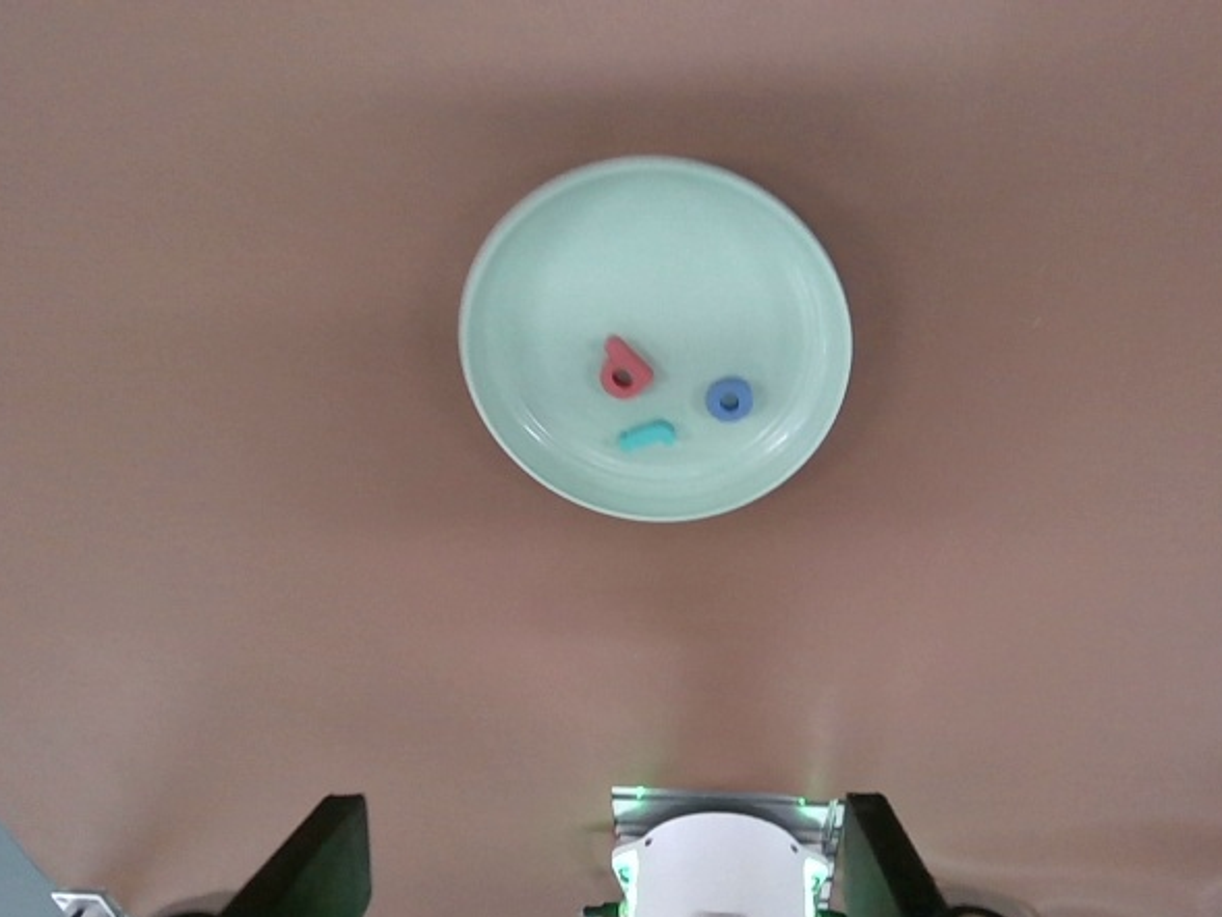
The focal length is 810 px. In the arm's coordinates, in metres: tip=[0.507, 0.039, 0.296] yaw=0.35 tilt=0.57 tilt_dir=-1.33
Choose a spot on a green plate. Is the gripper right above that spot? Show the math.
Green plate: at (675, 258)
Spot straight below the gripper: (675, 266)
Error right in the picture: about -0.001 m
Error up in the picture: about 0.004 m
Picture right, in the arm's axes = (cos(yaw), sin(yaw)) = (cos(0.35), sin(0.35)) = (0.939, 0.343)
Picture up, in the arm's axes = (-sin(yaw), cos(yaw)) = (-0.343, 0.939)
Move = error right * picture right + error up * picture up = -0.001 * (0.939, 0.343) + 0.004 * (-0.343, 0.939) = (-0.002, 0.003) m
New position = tip + move = (0.507, 0.039) + (-0.002, 0.003) = (0.505, 0.042) m
Length of the move = sqrt((-0.002)^2 + 0.003^2) = 0.004 m
Lined up (within 0.02 m)? 0.004 < 0.02, so yes
